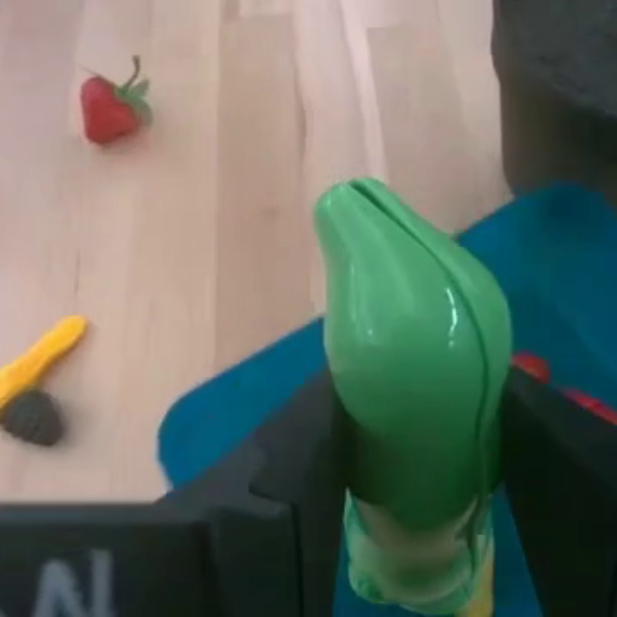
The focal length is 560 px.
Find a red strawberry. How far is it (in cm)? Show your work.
Location: (115, 110)
Edges: (82, 115), (146, 89)
Apparent size = √((146 − 82)² + (115 − 89)²) = 69 px
Physical size ≈ 4.1 cm
Depth = focal length × physical size / apparent size = 560 × 4.1 / 69 = 33.3 cm
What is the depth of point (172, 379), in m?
0.270
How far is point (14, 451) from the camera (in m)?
0.260
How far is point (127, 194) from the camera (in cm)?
31.5
